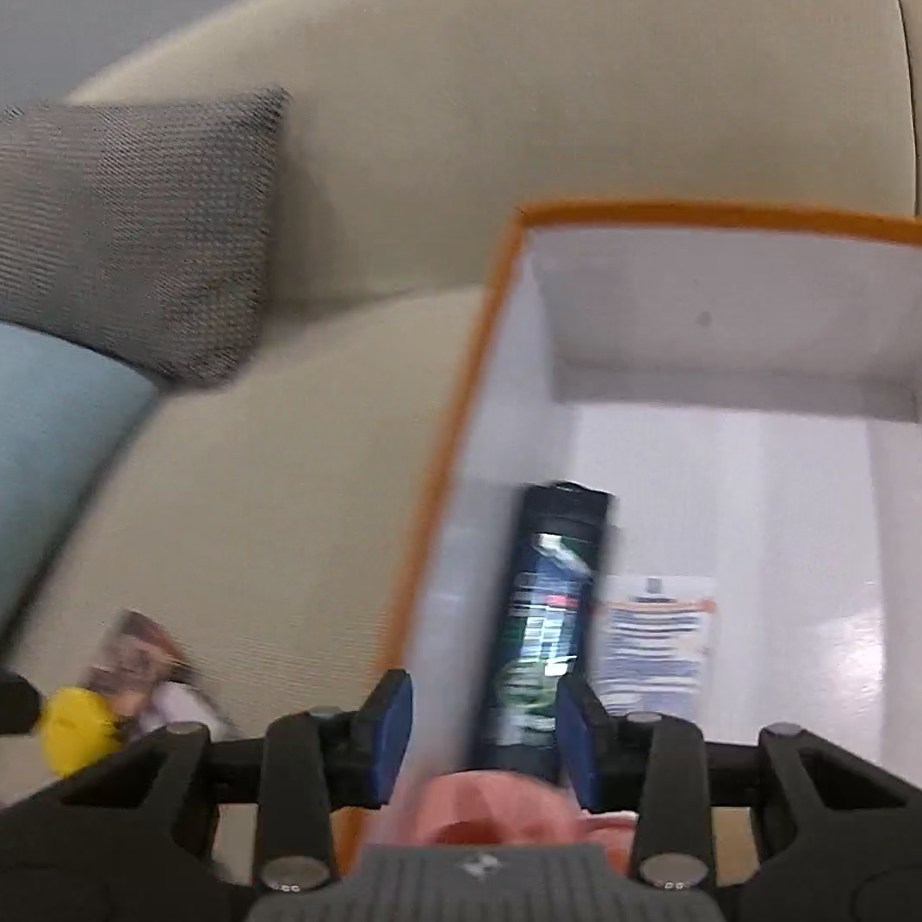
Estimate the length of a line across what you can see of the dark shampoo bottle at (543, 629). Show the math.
Physical size ≈ 3.9 cm
Edge pixels: (495, 619), (590, 640)
Size in pixels = √((590 - 495)² + (640 - 619)²) = 97 px
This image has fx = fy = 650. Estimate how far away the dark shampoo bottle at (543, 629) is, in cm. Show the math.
Depth = focal length × physical size / size in pixels = 650 × 3.9 / 97 = 26.1 cm
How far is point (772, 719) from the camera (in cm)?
24.2
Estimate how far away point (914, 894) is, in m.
0.048
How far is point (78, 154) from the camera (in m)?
0.373
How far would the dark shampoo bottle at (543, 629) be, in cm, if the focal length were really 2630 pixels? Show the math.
Depth = focal length × physical size / size in pixels = 2630 × 3.9 / 97 = 105.7 cm
